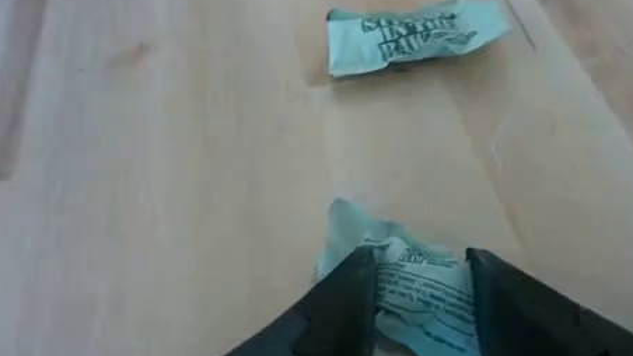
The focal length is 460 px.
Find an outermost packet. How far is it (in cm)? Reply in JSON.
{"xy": [376, 39], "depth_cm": 14.0}
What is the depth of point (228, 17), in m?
0.16
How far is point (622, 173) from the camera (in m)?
0.13
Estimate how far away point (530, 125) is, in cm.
13.5
